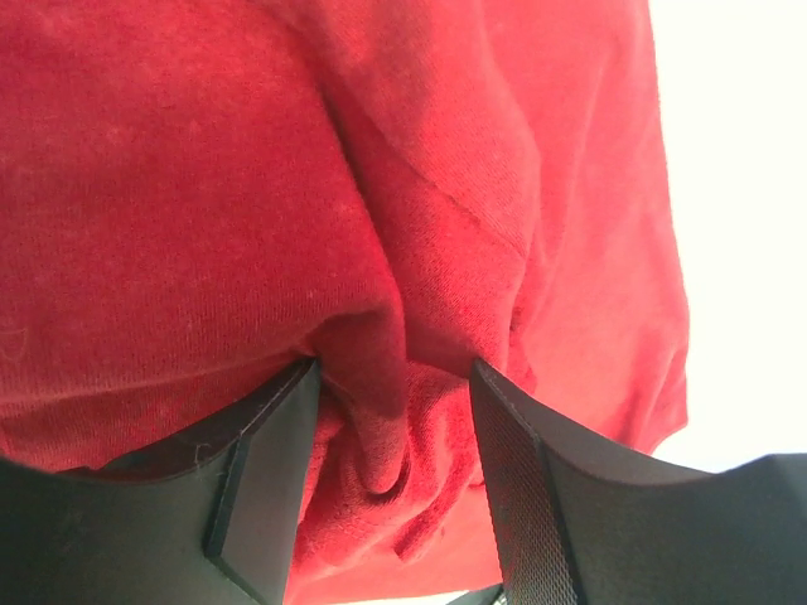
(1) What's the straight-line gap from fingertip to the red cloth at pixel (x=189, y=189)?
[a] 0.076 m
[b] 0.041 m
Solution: [a] 0.076 m
